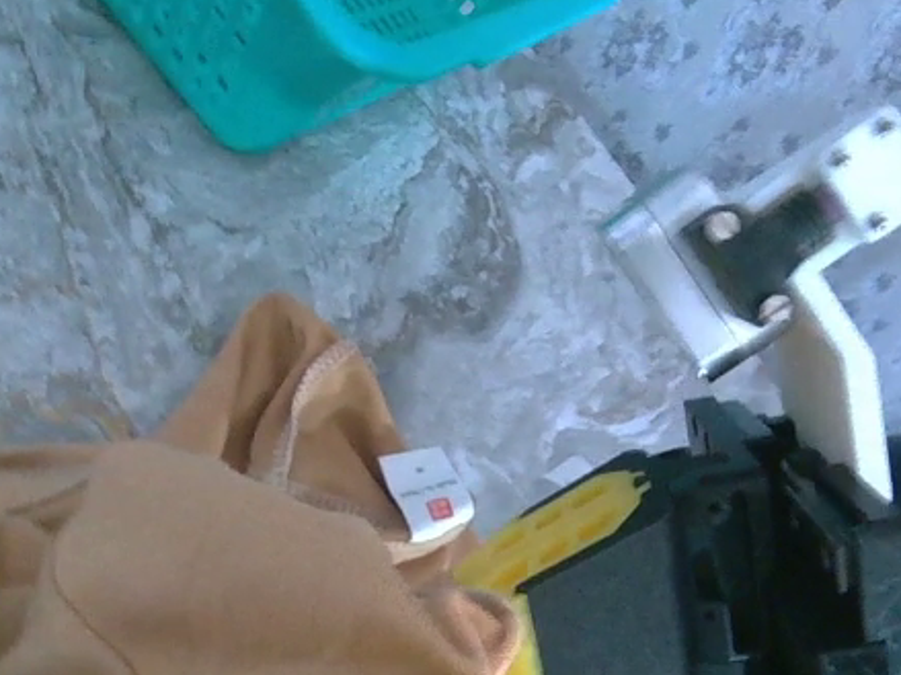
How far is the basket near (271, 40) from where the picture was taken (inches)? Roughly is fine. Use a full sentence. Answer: Measured from the camera, the basket near (271, 40) is 10 in away.
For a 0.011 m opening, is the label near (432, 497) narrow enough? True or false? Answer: False.
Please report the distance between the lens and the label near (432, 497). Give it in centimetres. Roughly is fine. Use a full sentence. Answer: Along the camera's viewing axis, the label near (432, 497) is 28 cm out.
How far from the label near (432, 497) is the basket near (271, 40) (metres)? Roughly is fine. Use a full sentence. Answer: The segment joining the basket near (271, 40) and the label near (432, 497) has a length of 0.16 m.
